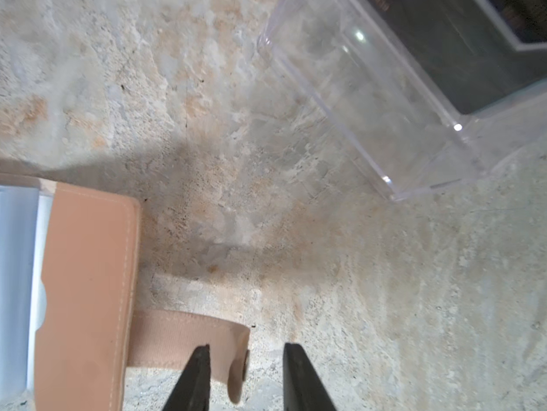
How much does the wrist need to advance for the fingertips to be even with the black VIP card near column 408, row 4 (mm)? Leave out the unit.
76
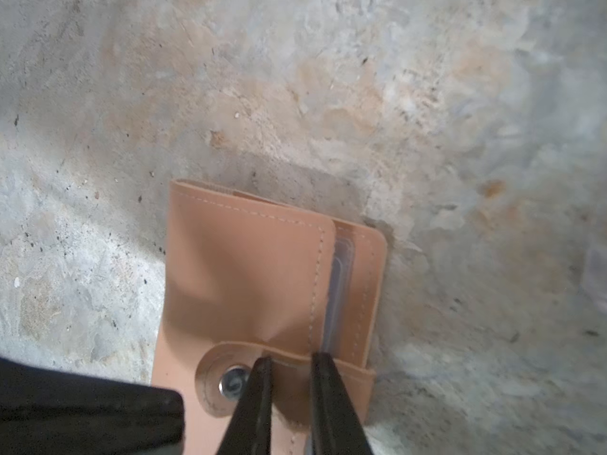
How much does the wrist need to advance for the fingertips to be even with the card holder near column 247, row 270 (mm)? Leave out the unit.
25
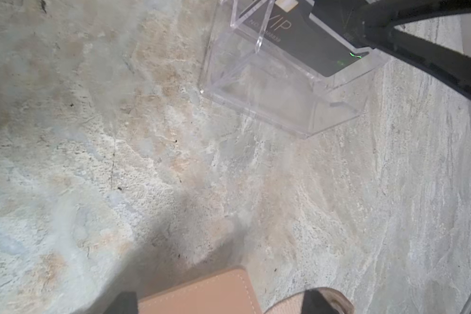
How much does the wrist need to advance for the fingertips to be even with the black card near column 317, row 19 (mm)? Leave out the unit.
118
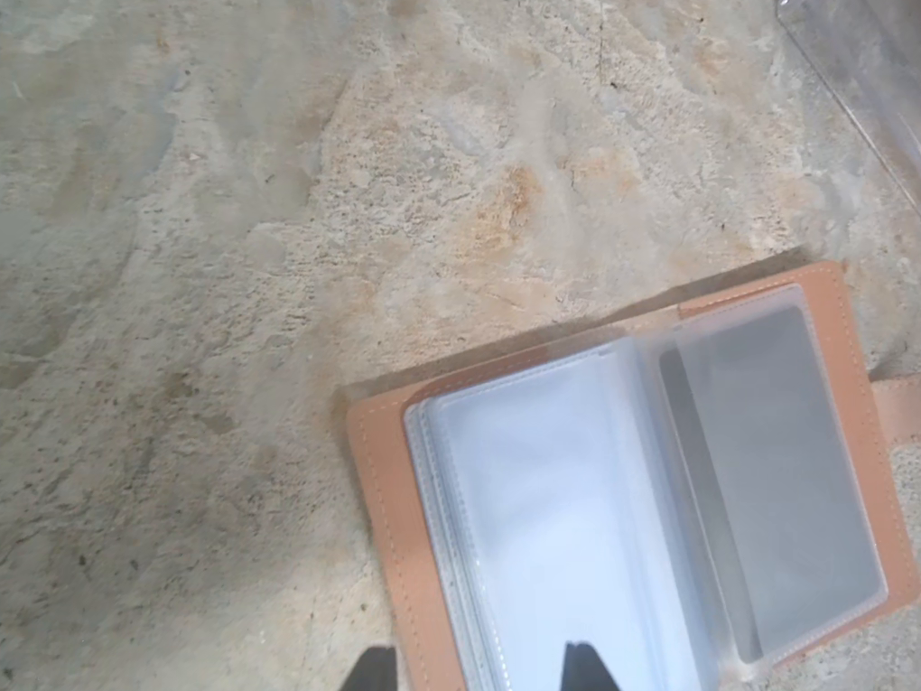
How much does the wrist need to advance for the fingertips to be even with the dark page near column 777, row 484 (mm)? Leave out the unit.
81
